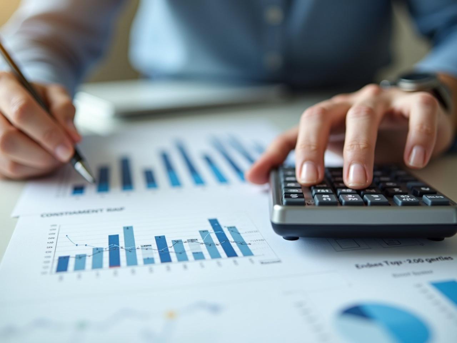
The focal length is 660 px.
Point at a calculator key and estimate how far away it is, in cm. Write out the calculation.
Location: (435, 200)
Endpoints: (422, 199), (448, 201)
Size in the image = √((448 − 422)² + (201 − 199)²) = 26 px
Real size ≈ 1.7 cm
Depth = focal length × real size / size in the image = 660 × 1.7 / 26 = 43.2 cm
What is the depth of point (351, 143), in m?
0.458
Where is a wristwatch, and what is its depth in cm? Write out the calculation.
Location: (423, 86)
Endpoints: (381, 81), (451, 96)
Size in the image = √((451 − 381)² + (96 − 81)²) = 72 px
Real size ≈ 6.1 cm
Depth = focal length × real size / size in the image = 660 × 6.1 / 72 = 55.9 cm
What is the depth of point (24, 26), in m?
0.705
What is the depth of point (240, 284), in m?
0.382
